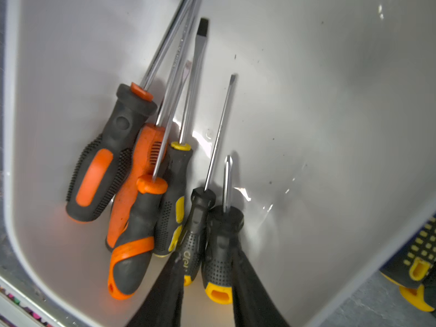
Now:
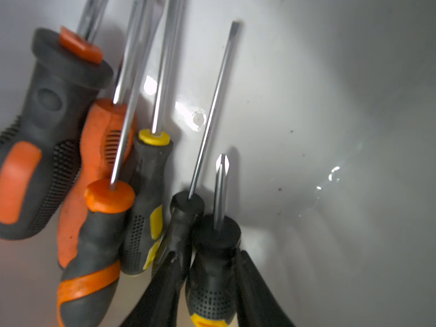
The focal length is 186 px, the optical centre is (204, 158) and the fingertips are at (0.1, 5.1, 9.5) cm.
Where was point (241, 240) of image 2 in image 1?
[243, 222]
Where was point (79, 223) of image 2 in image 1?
[129, 205]
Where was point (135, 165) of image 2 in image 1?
[168, 165]
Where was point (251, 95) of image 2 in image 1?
[244, 116]
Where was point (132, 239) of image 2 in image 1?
[163, 219]
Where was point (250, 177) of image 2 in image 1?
[248, 173]
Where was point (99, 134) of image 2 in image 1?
[148, 144]
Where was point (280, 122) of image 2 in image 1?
[265, 134]
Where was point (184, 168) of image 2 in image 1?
[200, 170]
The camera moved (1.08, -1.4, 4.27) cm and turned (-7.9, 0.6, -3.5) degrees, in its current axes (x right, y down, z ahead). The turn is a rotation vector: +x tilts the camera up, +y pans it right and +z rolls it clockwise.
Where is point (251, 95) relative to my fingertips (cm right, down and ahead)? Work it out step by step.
Match in image 1: (244, 116)
Lens distortion: small
With the camera's turn undone = (244, 116) rotated by (7.9, -0.6, 3.5) degrees = (247, 91)
Parallax in x = 247 - 251 = -4 px, too small to triangulate
Depth ~ 8.3 cm
Right of the camera = (x - centre x) * depth / focal length = (251 - 204) * 8.3 / 186 = 2.1 cm
Down from the camera = (y - centre y) * depth / focal length = (95 - 158) * 8.3 / 186 = -2.8 cm
Offset = (right, down, depth) - fingertips = (2.1, -2.8, 8.3) - (0.1, 5.1, 9.5) = (2.0, -7.9, -1.2) cm
Between the fingers? no
